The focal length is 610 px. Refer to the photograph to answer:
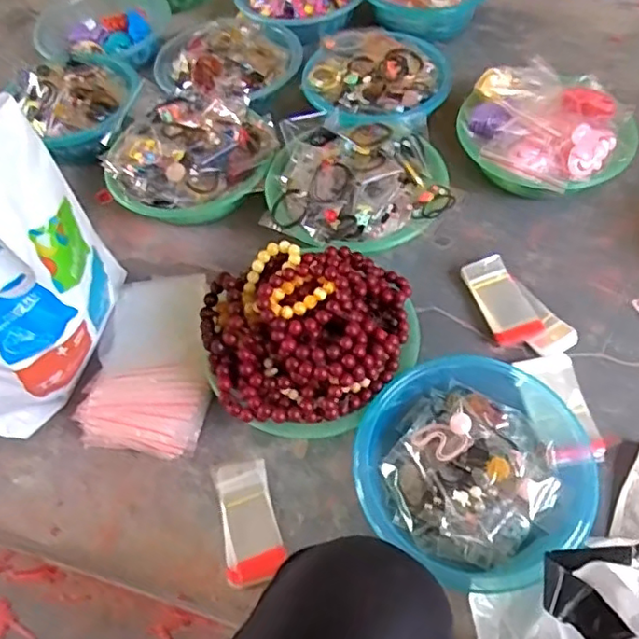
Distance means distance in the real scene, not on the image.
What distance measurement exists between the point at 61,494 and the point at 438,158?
62.0 centimetres

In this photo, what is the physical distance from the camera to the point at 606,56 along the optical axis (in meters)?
1.054

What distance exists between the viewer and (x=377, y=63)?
2.983 feet

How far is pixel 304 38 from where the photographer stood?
104.8cm

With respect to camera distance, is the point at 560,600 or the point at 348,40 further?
the point at 348,40

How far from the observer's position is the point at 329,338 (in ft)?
2.099

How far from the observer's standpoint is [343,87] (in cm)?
88.7

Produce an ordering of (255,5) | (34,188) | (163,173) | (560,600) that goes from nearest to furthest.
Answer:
(560,600) → (34,188) → (163,173) → (255,5)

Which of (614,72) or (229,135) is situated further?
(614,72)

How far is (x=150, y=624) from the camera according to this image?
786 mm

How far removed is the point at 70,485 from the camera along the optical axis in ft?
2.265

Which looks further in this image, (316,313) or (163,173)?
(163,173)

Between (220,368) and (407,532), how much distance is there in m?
0.251

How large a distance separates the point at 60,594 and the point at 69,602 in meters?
0.017

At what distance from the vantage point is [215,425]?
0.710 metres

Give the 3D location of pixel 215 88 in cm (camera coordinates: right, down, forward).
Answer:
(-15.5, -34.4, 89.3)

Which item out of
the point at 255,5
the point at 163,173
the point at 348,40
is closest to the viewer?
the point at 163,173

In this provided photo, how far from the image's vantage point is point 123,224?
866mm

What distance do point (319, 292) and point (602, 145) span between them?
1.488ft

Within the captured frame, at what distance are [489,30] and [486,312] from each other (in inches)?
24.58

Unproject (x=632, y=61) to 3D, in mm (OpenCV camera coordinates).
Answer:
(548, -453, 1043)

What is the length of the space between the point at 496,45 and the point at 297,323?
29.89 inches

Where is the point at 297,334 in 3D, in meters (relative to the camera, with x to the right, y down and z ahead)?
(-0.022, 0.015, 0.607)
